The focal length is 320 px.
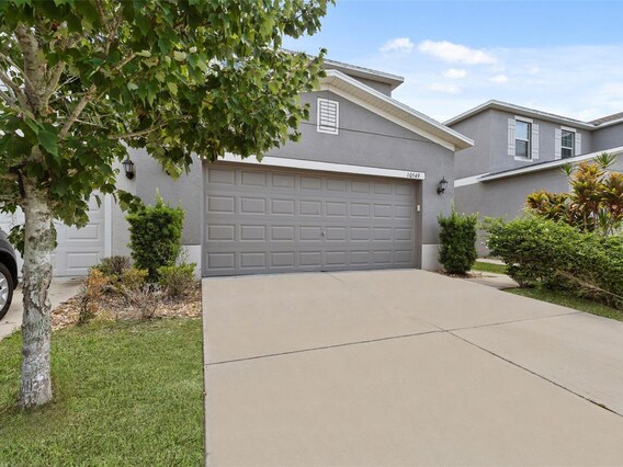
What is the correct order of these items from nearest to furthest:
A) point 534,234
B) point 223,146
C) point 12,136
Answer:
point 12,136, point 223,146, point 534,234

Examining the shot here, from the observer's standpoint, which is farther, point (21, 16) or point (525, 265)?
point (525, 265)

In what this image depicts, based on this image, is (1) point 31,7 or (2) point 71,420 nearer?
(1) point 31,7

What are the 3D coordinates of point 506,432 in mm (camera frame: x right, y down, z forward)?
(1228, 1254, 2005)

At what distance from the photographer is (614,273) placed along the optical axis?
4.98 metres

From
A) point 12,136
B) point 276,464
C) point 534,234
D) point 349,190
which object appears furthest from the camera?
point 349,190

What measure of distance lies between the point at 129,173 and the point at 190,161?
15.0 ft

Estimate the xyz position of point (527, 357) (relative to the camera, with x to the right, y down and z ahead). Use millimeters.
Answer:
(2129, 1228, 3139)

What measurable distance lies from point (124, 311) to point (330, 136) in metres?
5.59

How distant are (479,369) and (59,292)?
22.2 ft

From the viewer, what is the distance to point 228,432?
2.01 meters

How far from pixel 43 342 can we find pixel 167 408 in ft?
3.14

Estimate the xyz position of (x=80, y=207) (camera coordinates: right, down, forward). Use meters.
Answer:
(-1.62, -0.18, 2.26)

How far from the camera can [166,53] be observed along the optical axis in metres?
1.51

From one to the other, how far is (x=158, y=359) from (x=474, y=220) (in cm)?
777

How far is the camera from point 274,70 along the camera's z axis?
8.66 ft

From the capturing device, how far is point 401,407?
2279 millimetres

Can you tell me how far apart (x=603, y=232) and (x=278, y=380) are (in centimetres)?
676

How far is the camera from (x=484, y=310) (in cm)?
483

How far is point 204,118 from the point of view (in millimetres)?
2352

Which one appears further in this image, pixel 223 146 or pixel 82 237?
pixel 82 237

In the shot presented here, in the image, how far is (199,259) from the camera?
21.5ft

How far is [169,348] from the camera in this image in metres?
3.35
